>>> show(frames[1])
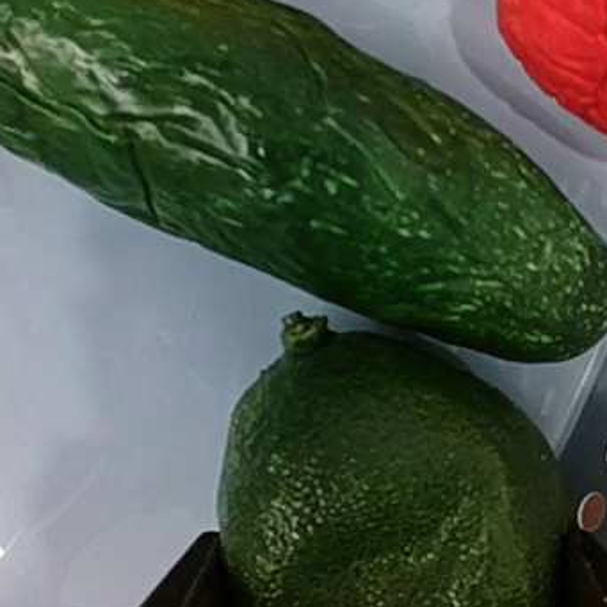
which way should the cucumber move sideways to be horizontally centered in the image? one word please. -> right
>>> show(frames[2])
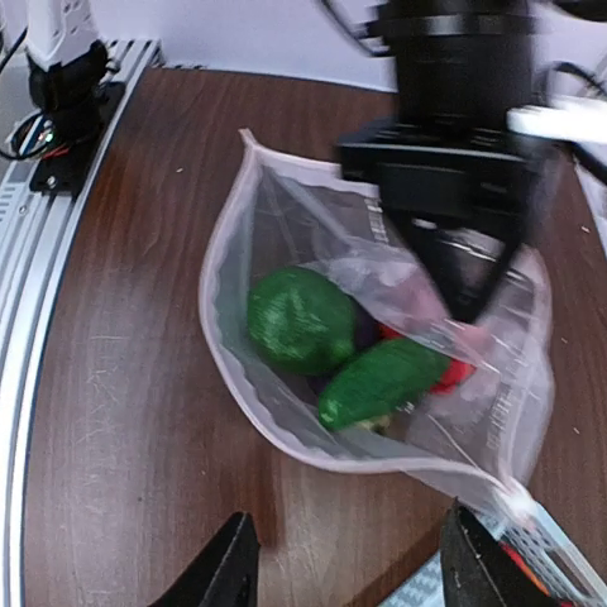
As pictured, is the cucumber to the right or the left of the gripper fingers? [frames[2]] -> right
